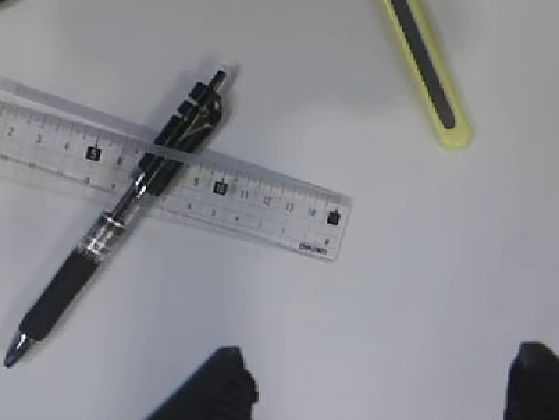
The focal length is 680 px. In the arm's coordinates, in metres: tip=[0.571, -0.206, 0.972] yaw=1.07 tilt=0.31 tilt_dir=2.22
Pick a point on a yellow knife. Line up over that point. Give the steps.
Yellow knife: at (415, 39)
Spot straight below the gripper: (315, 220)
Error right in the image ≈ 0.044 m
Error up in the image ≈ 0.078 m
Image right, in the arm's axes = (cos(yaw), sin(yaw)) = (cos(1.07), sin(1.07)) = (0.480, 0.877)
Image up, in the arm's axes = (-sin(yaw), cos(yaw)) = (-0.877, 0.480)
Move = error right × image right + error up × image up = 0.044 × (0.480, 0.877) + 0.078 × (-0.877, 0.480) = (-0.047, 0.076) m
Goal = tip + move = (0.571, -0.206) + (-0.047, 0.076) = (0.524, -0.130) m
Distance to move = √((-0.047)² + 0.076²) = 0.089 m
Lined up before the move (within 0.02 m)? 0.089 ≥ 0.02, so no
